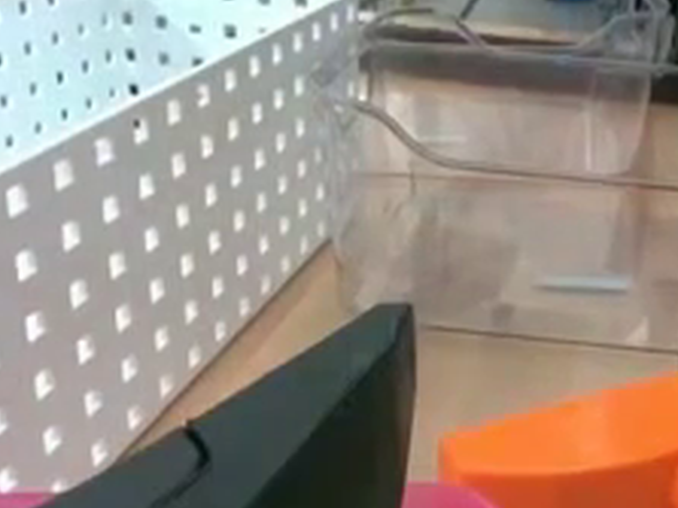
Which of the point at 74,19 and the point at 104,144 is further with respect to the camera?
the point at 74,19

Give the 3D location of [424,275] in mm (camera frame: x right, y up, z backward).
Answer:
(38, -9, -435)

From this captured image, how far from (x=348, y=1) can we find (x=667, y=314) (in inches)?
8.79

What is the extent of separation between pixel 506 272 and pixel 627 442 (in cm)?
12.1

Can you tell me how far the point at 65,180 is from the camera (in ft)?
1.047

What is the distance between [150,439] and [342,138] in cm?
14.2

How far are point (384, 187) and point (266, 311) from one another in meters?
0.082

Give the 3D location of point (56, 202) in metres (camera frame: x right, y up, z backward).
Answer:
(-0.081, 0.016, -0.318)

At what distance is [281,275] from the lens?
47.5 centimetres

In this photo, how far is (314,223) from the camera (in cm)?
50.4

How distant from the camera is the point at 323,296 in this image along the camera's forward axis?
18.42 inches

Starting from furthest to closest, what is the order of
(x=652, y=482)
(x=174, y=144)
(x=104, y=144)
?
(x=174, y=144), (x=104, y=144), (x=652, y=482)

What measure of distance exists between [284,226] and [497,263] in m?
0.105

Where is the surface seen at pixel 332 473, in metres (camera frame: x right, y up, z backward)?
(0.000, -0.017, -0.082)

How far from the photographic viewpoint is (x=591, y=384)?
396 mm

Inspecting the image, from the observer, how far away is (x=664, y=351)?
0.417 metres

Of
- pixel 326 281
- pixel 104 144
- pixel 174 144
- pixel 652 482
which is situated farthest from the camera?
pixel 326 281

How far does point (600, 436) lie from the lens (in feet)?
1.050

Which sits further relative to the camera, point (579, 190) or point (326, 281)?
point (326, 281)

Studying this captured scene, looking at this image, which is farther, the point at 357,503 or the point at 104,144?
the point at 104,144

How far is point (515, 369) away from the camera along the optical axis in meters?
0.408

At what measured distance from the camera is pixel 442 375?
16.02 inches

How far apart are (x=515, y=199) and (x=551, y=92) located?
224 millimetres
